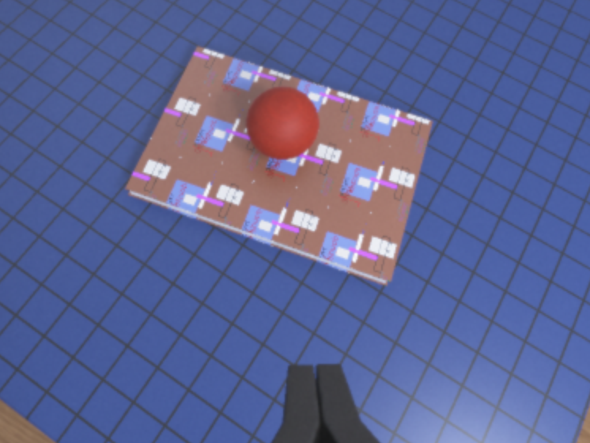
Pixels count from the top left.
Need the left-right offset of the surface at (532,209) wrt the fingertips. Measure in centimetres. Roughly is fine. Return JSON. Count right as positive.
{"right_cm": 21}
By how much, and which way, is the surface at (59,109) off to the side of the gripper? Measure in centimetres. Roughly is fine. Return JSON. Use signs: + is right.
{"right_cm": -19}
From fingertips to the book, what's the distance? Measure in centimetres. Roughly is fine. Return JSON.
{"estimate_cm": 29}
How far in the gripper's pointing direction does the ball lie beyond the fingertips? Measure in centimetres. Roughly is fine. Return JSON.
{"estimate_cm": 27}
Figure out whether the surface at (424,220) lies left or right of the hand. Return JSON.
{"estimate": "right"}
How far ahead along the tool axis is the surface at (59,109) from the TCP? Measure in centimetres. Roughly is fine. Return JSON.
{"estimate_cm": 35}
